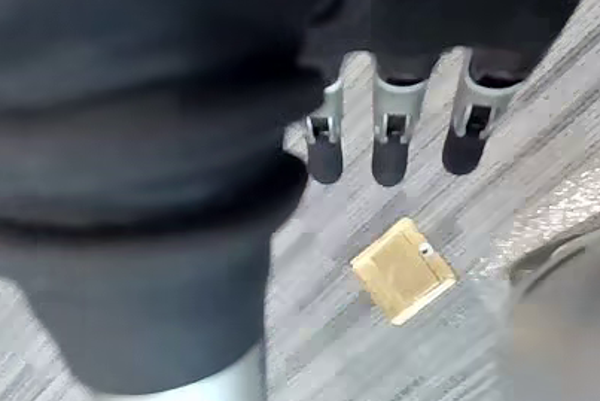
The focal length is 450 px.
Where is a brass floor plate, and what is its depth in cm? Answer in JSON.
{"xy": [402, 272], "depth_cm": 62.4}
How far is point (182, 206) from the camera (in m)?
0.05
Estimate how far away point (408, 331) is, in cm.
62.9
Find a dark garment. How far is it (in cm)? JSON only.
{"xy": [110, 14], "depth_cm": 3.7}
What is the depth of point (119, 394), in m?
0.06
